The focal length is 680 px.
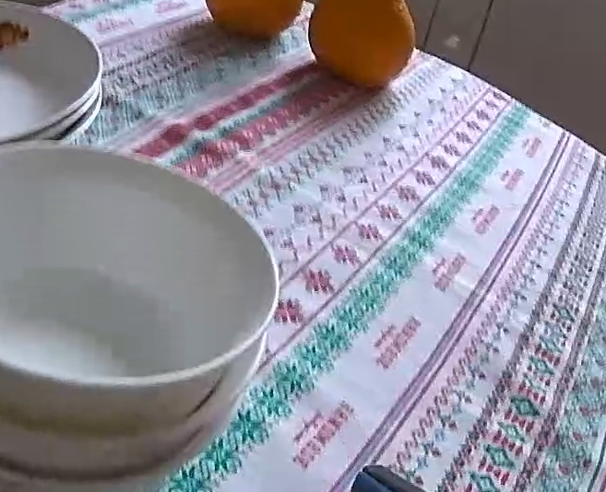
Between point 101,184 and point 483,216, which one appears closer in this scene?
point 101,184

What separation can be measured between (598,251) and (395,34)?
20.4 cm

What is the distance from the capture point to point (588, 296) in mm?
395

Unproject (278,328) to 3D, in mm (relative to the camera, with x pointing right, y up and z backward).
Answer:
(-11, -36, -302)

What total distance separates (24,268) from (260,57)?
34.2 centimetres

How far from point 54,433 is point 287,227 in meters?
0.223

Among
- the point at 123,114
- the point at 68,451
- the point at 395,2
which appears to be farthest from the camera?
the point at 395,2

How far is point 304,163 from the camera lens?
40.9 centimetres

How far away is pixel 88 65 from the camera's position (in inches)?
14.10

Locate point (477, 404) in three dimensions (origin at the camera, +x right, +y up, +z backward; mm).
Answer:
(81, -69, -299)

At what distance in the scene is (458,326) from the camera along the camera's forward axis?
0.336 meters

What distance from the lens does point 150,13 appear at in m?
0.533

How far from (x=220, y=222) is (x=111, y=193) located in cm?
4.0

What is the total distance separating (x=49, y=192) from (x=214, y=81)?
26.8 centimetres

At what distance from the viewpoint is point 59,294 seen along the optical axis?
0.716 feet

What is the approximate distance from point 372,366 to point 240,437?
0.075 metres

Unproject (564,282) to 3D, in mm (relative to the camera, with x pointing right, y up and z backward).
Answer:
(160, -18, -395)

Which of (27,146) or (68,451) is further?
(27,146)

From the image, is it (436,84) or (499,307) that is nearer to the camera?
(499,307)

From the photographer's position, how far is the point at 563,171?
50.8 centimetres

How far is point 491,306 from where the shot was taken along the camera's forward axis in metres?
0.354

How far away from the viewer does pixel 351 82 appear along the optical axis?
0.506 metres

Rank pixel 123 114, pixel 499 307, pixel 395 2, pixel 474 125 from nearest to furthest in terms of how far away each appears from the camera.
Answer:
pixel 499 307 → pixel 123 114 → pixel 395 2 → pixel 474 125
